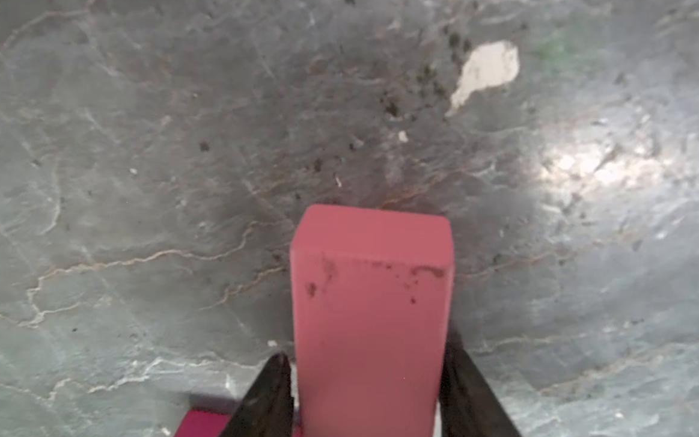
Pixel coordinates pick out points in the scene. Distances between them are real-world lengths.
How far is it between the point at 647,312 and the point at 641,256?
0.044 ft

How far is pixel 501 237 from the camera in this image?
0.266ft

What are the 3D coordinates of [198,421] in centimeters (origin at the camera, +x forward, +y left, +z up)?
(12.0, 4.1, -5.0)

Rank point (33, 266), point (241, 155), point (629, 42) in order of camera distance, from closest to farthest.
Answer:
point (629, 42), point (241, 155), point (33, 266)

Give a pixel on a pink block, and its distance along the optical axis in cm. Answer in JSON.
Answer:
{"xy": [371, 342], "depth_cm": 7.8}

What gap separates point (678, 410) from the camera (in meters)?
0.096

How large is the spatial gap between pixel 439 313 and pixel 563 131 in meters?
0.037

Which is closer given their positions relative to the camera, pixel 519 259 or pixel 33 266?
pixel 519 259

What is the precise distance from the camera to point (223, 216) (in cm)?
8.9

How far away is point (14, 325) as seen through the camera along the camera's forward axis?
119 mm

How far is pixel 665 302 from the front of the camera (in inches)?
3.24

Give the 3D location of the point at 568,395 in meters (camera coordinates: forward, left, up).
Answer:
(0.099, -0.051, -0.038)

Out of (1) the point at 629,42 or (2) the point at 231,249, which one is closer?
(1) the point at 629,42

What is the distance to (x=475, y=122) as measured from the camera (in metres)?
0.070

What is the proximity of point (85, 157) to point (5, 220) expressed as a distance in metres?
0.031

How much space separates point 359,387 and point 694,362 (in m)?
0.072

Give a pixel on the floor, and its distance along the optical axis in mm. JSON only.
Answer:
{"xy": [100, 124], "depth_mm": 83}

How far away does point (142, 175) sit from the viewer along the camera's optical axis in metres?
0.088

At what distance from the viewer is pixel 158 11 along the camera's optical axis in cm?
7.0
